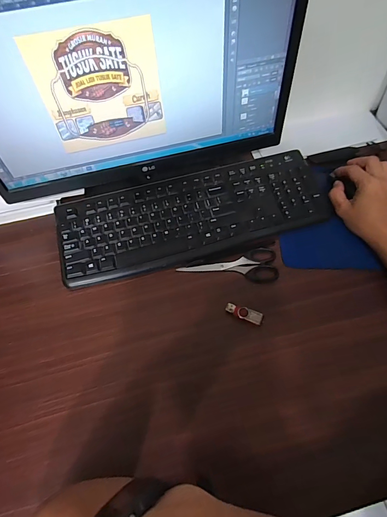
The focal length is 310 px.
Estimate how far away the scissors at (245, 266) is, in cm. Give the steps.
Opposite edges: (179, 272), (273, 249)
Physical span across the line of sight ≈ 14.9 cm
Span in the image = √((273 - 179)² + (272 - 249)²) = 97 px
Depth = focal length × physical span / span in the image = 310 × 14.9 / 97 = 47.6 cm
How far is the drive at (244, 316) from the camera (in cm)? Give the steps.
Opposite edges: (225, 306), (262, 320)
Physical span across the line of sight ≈ 5.6 cm
Span in the image = √((262 - 225)² + (320 - 306)²) = 40 px
Depth = focal length × physical span / span in the image = 310 × 5.6 / 40 = 43.4 cm
